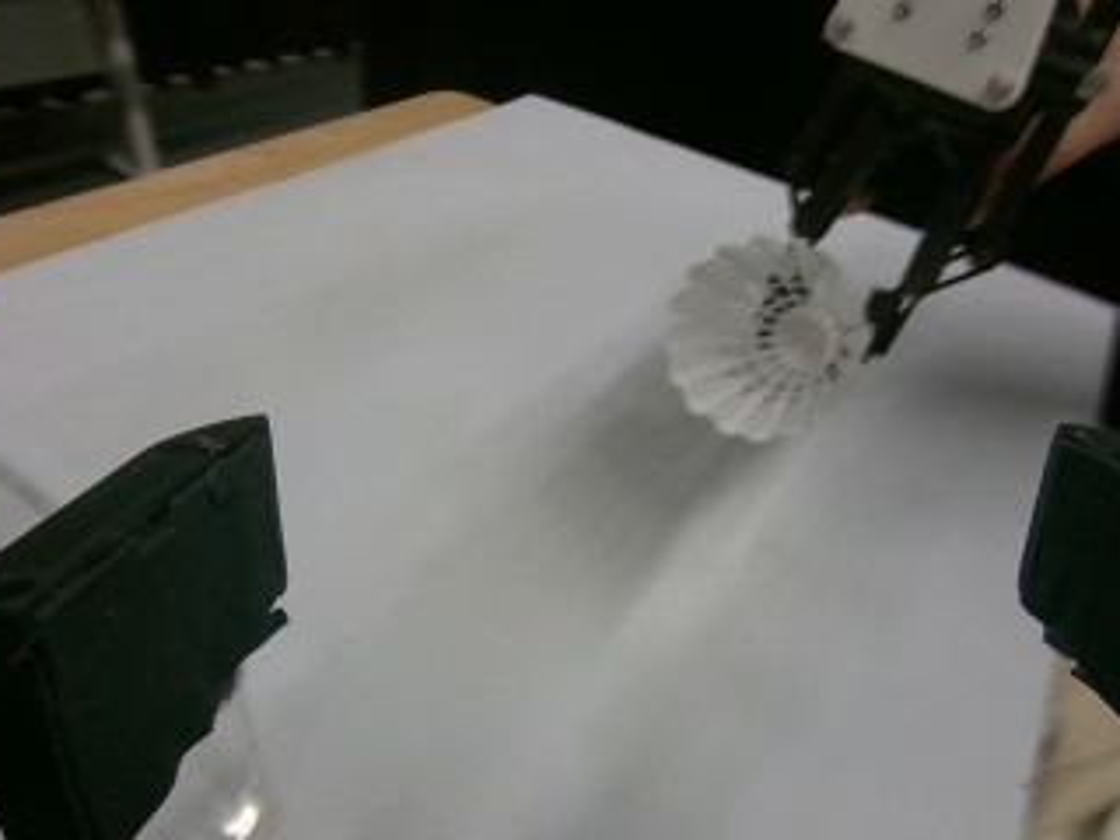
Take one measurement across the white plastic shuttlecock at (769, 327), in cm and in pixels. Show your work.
True size ≈ 6.4 cm
Edge pixels: (709, 419), (820, 253)
Size in the image = sqrt((820 - 709)^2 + (419 - 253)^2) = 200 px
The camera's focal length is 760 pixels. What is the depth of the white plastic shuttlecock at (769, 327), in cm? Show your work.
Depth = focal length * true size / size in the image = 760 * 6.4 / 200 = 24.3 cm
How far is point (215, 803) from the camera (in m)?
0.21
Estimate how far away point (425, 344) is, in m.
0.38
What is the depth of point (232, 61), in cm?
211.0
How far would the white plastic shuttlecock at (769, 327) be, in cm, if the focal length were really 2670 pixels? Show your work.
Depth = focal length * true size / size in the image = 2670 * 6.4 / 200 = 85.4 cm
